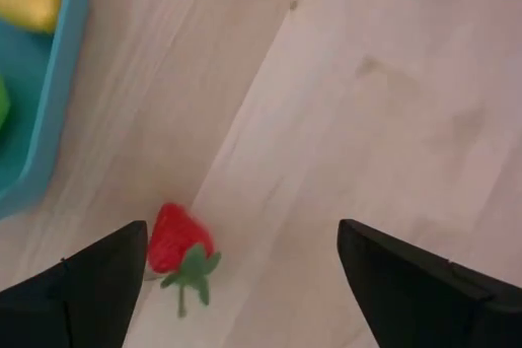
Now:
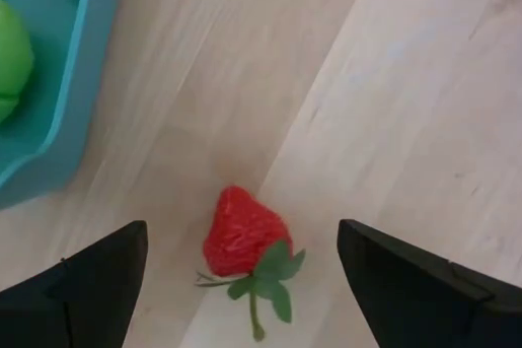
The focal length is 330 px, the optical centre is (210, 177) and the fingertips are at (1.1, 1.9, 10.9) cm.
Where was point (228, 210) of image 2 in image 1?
[164, 222]
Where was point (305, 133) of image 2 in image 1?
[228, 159]
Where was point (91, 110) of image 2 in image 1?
[58, 142]
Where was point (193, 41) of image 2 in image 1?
[141, 84]
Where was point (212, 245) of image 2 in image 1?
[151, 248]
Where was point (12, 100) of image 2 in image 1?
out of view
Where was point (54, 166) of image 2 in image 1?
[29, 189]
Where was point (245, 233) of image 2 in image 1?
[174, 240]
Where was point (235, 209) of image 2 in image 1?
[169, 221]
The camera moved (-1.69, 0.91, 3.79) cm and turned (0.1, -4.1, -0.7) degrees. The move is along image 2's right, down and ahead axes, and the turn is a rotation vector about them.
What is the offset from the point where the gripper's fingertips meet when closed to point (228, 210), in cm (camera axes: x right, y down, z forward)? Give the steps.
In image 1: (164, 222)
Lens distortion: small
Corrected for the turn = (164, 222) rotated by (-0.1, 4.1, 0.7) degrees = (187, 222)
Shift in x = 187 - 228 = -41 px
Pixels from centre = 187 - 210 = -23 px
Depth = (focal length * move right - pixels from centre * move ahead) / shift = (330 * (-1.69) - (-23) * 3.79) / (-41) = (-557.7 - (-87.17)) / (-41) = -470.53 / (-41) = 11.5 cm
Right of the camera = (x - centre x) * depth / focal length = (228 - 210) * 11.5 / 330 = 0.6 cm
Down from the camera = (y - centre y) * depth / focal length = (210 - 177) * 11.5 / 330 = 1.1 cm
From the fingertips = (right, down, depth) - fingertips = (0.6, 1.1, 11.5) - (1.1, 1.9, 10.9) = (-0.5, -0.8, 0.6) cm
Is that point where the fingertips would close? maybe
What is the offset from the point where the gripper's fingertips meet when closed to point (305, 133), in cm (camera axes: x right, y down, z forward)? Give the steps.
In image 1: (228, 159)
Lens distortion: small
Corrected for the turn = (228, 159) rotated by (-0.1, 4.1, 0.7) degrees = (252, 160)
Shift in x = 252 - 305 = -53 px
Pixels from centre = 252 - 210 = 42 px
Depth = (focal length * move right - pixels from centre * move ahead) / shift = (330 * (-1.69) - 42 * 3.79) / (-53) = (-557.7 - 159.18) / (-53) = -716.88 / (-53) = 13.5 cm
Right of the camera = (x - centre x) * depth / focal length = (305 - 210) * 13.5 / 330 = 3.9 cm
Down from the camera = (y - centre y) * depth / focal length = (133 - 177) * 13.5 / 330 = -1.8 cm
From the fingertips = (right, down, depth) - fingertips = (3.9, -1.8, 13.5) - (1.1, 1.9, 10.9) = (2.8, -3.7, 2.6) cm
Is that point where the fingertips would close? no
